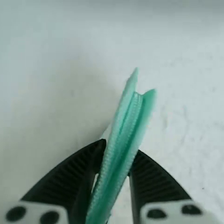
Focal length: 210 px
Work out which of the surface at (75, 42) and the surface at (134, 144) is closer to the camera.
That would be the surface at (134, 144).
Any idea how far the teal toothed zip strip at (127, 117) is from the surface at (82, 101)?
Approximately 20.3 cm.
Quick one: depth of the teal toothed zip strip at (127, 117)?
13.1 cm.
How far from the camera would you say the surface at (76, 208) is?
About 8.7 cm from the camera.
